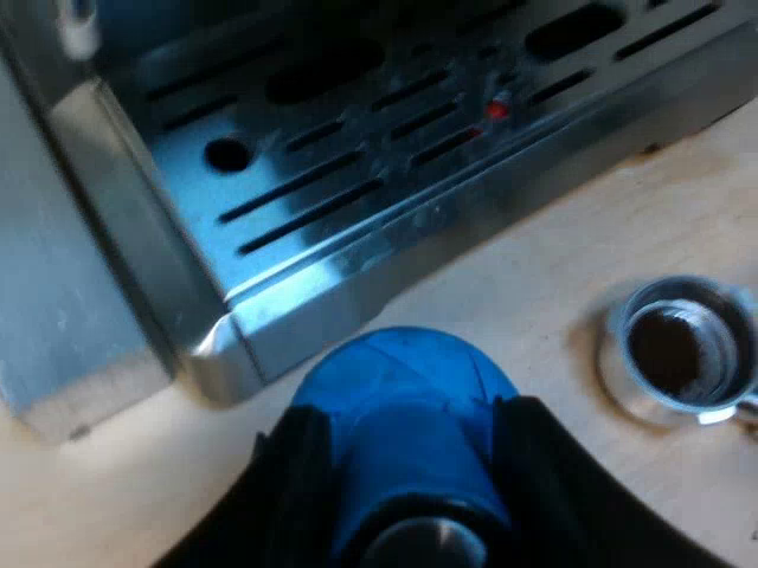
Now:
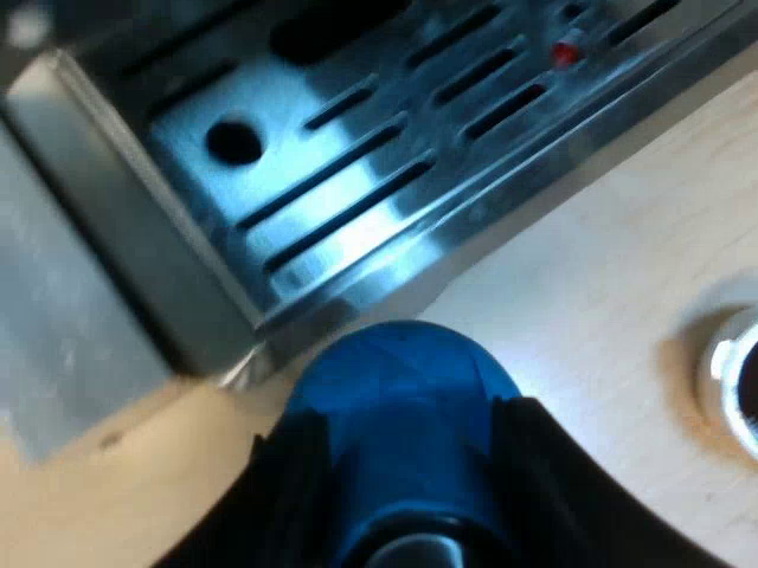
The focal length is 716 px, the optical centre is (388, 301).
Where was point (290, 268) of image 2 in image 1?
[259, 253]
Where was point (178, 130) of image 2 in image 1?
[182, 143]
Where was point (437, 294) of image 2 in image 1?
[388, 299]
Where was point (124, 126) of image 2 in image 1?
[137, 137]
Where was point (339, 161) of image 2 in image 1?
[310, 175]
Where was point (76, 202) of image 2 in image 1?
[90, 195]
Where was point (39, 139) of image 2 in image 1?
[67, 146]
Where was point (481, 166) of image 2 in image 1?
[425, 186]
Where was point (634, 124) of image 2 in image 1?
[554, 166]
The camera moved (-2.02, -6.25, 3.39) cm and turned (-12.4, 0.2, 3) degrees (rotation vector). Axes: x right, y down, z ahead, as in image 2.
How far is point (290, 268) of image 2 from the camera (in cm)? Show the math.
Same point in image 1: (259, 253)
Lens distortion: small
Corrected for the turn = (259, 253) rotated by (12.4, -0.2, -3) degrees = (245, 100)
Shift in y = 100 - 268 = -168 px
Pixels from centre = 100 - 301 = -201 px
Depth = (focal length · move down - pixels from centre · move ahead) / shift = (716 · (-6.25) - (-201) · 3.39) / (-168) = (-4475 - (-681.39)) / (-168) = -3793.61 / (-168) = 22.6 cm
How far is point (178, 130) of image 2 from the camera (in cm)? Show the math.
Same point in image 1: (182, 143)
Lens distortion: small
Corrected for the turn = (182, 143) rotated by (12.4, -0.2, -3) degrees = (151, -18)
Shift in y = -18 - 130 = -148 px
Pixels from centre = -18 - 301 = -319 px
Depth = (focal length · move down - pixels from centre · move ahead) / shift = (716 · (-6.25) - (-319) · 3.39) / (-148) = (-4475 - (-1081.41)) / (-148) = -3393.59 / (-148) = 22.9 cm
